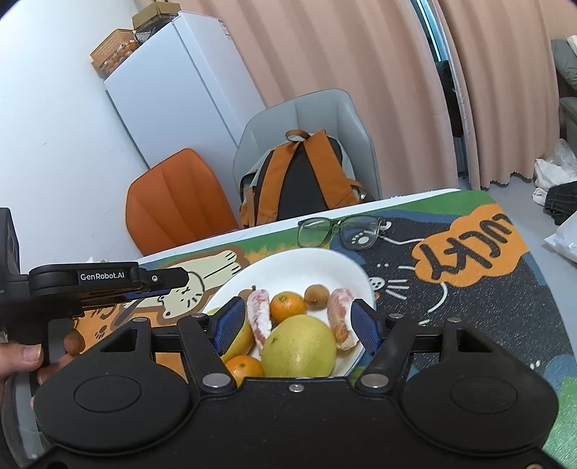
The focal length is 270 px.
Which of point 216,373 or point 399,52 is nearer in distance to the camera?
point 216,373

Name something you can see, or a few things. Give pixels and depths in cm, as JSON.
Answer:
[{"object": "pomelo", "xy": [299, 348], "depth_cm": 19.1}]

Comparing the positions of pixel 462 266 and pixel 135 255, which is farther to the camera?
pixel 135 255

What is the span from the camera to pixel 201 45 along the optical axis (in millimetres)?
818

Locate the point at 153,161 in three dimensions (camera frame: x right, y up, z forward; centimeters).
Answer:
(-68.8, 37.0, 113.2)

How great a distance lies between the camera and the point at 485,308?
0.206 metres

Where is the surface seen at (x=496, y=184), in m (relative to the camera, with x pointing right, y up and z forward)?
(1.295, 0.345, 1.368)

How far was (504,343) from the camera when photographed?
0.558ft

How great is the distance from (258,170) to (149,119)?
68.1cm

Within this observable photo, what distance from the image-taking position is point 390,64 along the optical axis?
3.598 ft

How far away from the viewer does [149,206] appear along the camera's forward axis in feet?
3.492

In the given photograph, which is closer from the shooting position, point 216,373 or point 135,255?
point 216,373

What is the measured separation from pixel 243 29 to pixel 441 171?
137.9cm

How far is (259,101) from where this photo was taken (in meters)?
1.288

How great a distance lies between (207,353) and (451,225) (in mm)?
337

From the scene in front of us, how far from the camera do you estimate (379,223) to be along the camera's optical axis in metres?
0.370

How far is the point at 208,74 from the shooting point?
0.877 metres

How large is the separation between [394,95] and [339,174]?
90.2 centimetres
